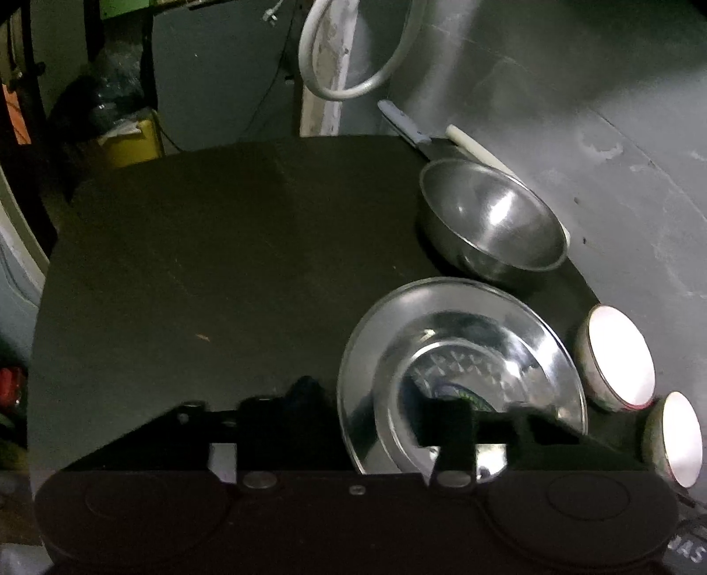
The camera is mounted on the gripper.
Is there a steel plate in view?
yep

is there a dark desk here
yep

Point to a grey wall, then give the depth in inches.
[597, 111], 8.3 inches

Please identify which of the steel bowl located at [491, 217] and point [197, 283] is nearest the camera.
point [197, 283]

